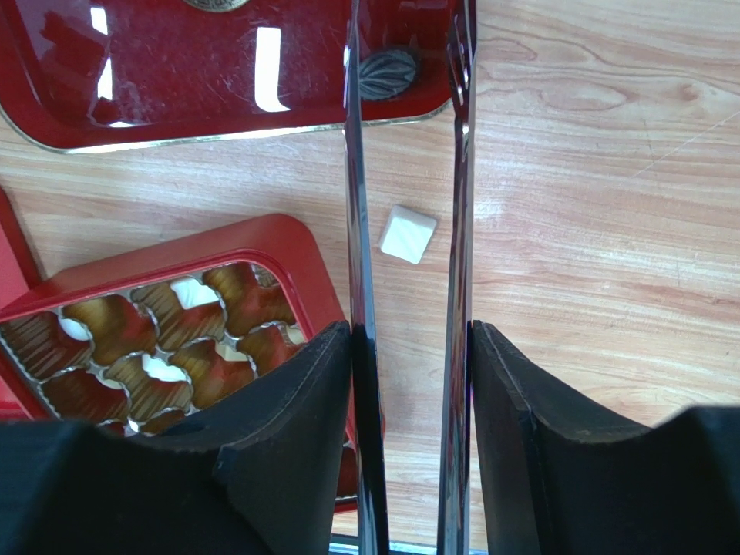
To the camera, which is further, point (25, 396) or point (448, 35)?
point (25, 396)

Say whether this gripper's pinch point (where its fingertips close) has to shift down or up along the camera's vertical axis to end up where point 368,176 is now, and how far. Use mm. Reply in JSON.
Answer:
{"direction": "up", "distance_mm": 73}

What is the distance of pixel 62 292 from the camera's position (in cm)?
27.6

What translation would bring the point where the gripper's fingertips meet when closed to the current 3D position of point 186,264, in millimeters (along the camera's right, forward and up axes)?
(-102, 106, 23)

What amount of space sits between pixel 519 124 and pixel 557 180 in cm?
3.8

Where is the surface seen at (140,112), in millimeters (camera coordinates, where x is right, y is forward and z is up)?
(-122, 275, 89)

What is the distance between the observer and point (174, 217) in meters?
0.305

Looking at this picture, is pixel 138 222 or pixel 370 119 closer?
pixel 370 119

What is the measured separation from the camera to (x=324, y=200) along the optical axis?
0.945ft

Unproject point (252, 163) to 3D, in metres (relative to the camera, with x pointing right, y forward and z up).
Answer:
(-0.065, 0.284, 0.064)

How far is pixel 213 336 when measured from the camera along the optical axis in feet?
0.946

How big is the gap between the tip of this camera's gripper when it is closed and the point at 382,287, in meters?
0.160

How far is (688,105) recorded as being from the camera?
0.241 m

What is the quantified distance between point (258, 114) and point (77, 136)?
0.099 metres

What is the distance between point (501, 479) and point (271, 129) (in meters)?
0.222

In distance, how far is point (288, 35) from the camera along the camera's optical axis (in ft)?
0.818

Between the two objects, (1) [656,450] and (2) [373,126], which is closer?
(1) [656,450]

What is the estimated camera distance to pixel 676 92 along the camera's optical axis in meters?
0.239

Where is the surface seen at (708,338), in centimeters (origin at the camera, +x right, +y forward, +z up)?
(21.5, 29.7, -3.8)

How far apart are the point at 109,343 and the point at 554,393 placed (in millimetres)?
290

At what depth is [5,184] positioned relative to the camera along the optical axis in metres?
0.308

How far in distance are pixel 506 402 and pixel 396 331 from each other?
23.9cm

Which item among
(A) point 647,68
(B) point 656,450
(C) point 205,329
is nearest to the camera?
(B) point 656,450

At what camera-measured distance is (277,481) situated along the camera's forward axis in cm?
6.9

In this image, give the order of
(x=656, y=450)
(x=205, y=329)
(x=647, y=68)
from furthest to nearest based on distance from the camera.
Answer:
(x=205, y=329) → (x=647, y=68) → (x=656, y=450)

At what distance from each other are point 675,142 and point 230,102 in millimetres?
236

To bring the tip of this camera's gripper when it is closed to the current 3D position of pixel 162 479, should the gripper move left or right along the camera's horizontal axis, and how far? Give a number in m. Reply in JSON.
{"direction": "left", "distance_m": 0.030}
